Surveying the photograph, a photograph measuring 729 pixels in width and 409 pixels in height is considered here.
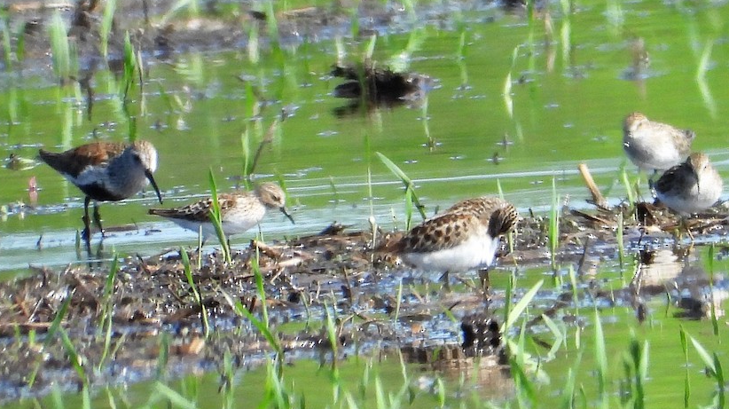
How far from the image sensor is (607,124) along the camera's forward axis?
1380cm

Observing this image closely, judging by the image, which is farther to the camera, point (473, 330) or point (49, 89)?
point (49, 89)

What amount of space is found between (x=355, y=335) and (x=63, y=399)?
1329 mm

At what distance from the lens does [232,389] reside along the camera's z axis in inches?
296

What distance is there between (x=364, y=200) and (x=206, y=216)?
4.51ft

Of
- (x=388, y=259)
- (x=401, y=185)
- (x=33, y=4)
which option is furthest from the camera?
(x=33, y=4)

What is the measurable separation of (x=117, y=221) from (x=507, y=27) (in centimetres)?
712

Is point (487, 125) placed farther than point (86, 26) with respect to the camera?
No

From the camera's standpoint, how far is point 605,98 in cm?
1472

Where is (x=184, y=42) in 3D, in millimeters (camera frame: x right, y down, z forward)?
(-1782, -1610, 18873)

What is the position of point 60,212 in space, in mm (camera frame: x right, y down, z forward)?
(-2014, 53, 12619)

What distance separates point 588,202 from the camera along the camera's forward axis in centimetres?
1102

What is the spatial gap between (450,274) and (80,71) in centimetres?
859

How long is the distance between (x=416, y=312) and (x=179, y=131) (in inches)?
248

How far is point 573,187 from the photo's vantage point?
38.0 ft

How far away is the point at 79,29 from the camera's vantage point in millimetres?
18890

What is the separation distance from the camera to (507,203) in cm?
965

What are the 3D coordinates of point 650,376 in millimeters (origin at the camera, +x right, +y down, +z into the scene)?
(1125, 677, 7443)

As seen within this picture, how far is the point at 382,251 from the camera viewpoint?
378 inches

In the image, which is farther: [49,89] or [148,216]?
[49,89]

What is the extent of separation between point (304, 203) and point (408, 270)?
2.04m

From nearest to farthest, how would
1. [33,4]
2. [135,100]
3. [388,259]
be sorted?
[388,259] < [135,100] < [33,4]

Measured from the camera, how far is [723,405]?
6873 mm
